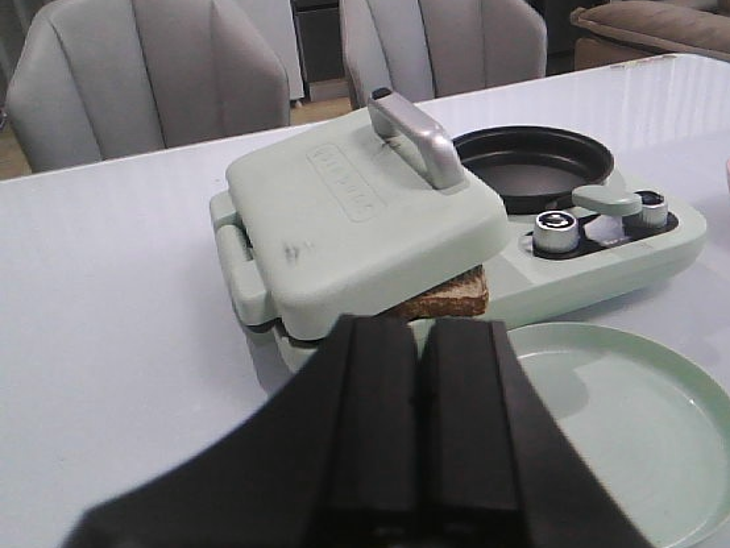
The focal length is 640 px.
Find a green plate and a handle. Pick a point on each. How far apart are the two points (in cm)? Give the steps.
Green plate: at (656, 430), depth ≈ 40.2 cm
Handle: at (393, 111), depth ≈ 48.9 cm
Offset in the image plane ≈ 27.0 cm
Depth offset = 48.9 - 40.2 = 8.7 cm
Total distance = √(offset in the image plane² + depth offset²) = √(27.0² + 8.7²) = 28.4 cm
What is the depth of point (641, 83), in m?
1.034
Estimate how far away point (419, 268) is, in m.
0.408
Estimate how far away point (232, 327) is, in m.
0.528
